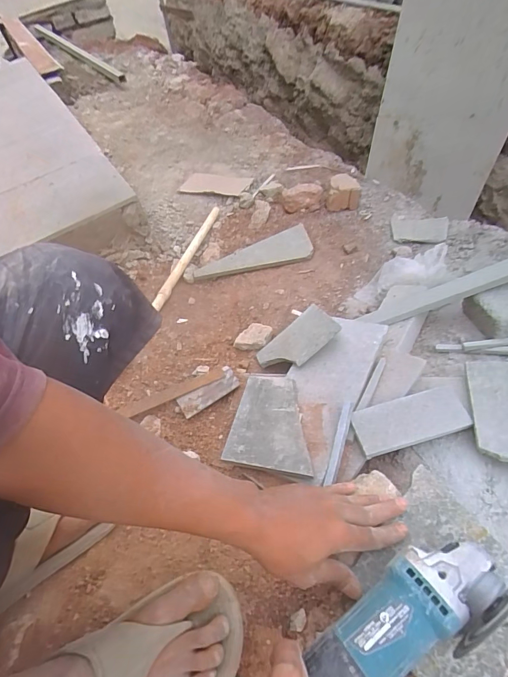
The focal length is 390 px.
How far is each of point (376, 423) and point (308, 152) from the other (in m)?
1.047

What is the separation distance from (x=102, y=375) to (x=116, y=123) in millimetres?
1699

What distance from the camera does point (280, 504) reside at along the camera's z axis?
14.67 inches

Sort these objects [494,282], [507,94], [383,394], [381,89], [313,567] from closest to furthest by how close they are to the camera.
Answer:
[313,567] → [383,394] → [494,282] → [507,94] → [381,89]

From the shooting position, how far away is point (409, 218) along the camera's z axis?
3.149 feet

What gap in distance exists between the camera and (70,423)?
0.881 ft

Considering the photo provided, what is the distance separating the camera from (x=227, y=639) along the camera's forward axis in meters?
0.382

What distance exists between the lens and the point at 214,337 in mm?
795

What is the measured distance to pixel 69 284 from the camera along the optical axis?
0.330m

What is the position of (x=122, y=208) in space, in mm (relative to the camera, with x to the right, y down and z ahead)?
(-316, -311, 926)

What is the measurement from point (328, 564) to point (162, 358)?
509 mm

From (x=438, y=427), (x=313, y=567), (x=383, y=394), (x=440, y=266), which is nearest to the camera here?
(x=313, y=567)

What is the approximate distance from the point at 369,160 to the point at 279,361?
1.489m

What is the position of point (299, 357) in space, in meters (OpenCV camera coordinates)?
(0.076, 0.031, 0.640)

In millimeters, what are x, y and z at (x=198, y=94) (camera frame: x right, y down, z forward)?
(-260, -1145, 1811)

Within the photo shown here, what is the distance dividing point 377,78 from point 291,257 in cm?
131.2

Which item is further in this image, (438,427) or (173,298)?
(173,298)

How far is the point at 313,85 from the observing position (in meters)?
2.022

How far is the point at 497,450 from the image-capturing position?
1.598 feet

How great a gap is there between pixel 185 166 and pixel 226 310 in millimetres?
735

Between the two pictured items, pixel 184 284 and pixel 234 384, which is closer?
pixel 234 384

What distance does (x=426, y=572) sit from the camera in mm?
326

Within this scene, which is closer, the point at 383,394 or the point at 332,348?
the point at 383,394
